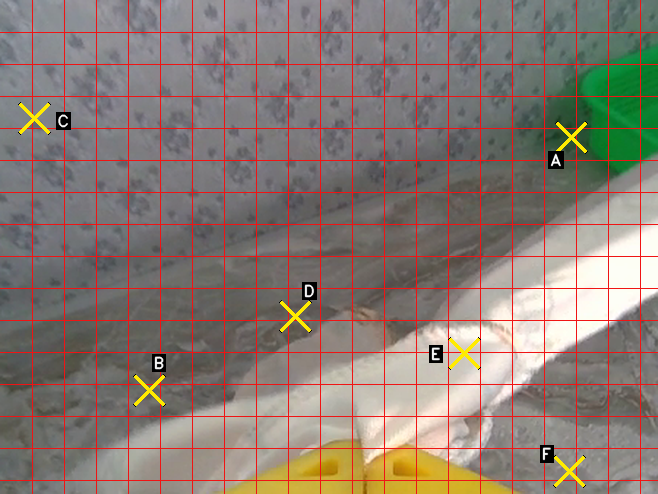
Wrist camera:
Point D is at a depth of 62.7 cm.
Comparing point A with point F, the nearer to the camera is point F.
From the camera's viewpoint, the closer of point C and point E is point E.
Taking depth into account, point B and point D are 16.5 cm apart.
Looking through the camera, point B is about 57.4 cm away.
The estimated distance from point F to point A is 49.7 cm.
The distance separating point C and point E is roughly 52.4 cm.
